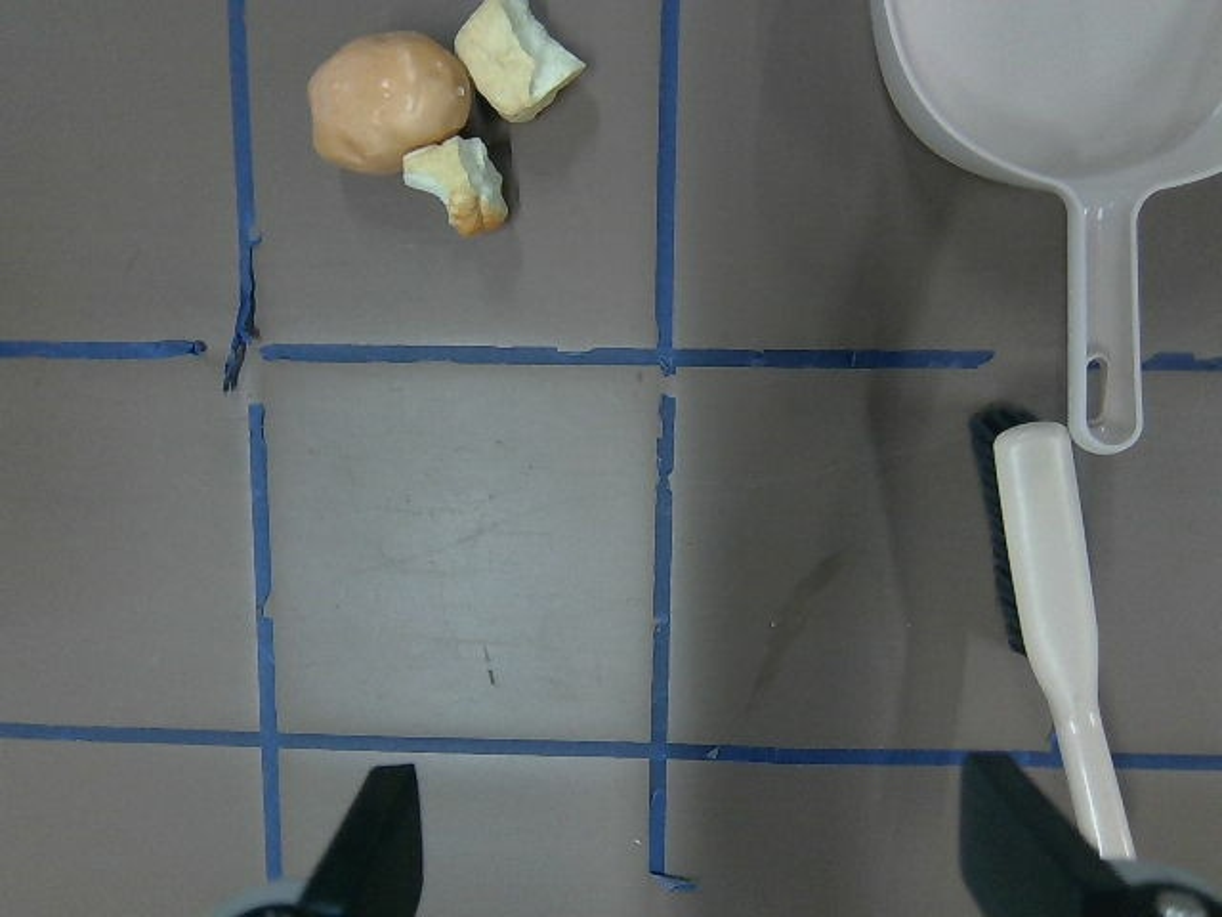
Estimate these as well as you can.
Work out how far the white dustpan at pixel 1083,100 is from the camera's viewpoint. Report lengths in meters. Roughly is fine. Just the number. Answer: 0.48
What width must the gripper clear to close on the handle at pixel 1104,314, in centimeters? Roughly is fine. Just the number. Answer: 3
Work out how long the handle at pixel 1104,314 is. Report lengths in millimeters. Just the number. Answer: 123
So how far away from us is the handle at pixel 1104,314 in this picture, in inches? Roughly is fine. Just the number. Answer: 17
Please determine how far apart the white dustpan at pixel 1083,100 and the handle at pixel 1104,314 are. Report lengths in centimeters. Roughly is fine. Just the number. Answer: 14
